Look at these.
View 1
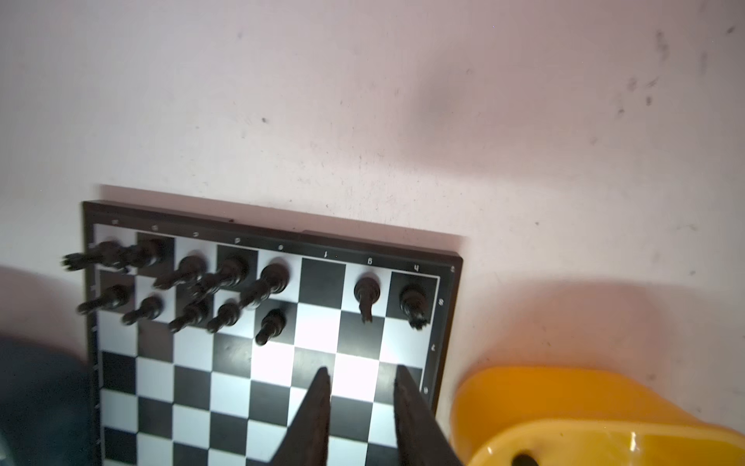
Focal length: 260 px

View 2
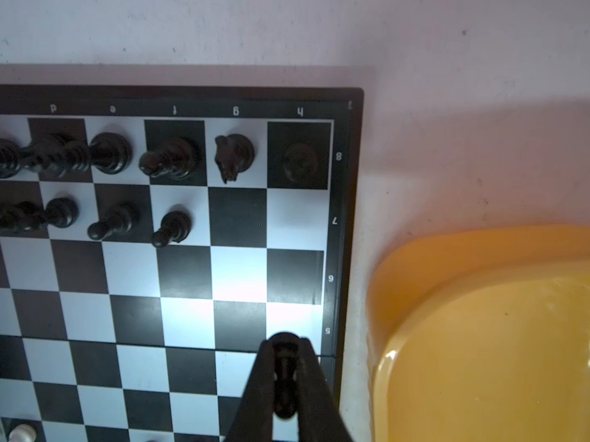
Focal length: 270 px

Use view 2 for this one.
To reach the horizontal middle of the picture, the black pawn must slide right.
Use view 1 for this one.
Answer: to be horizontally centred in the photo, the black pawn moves right.
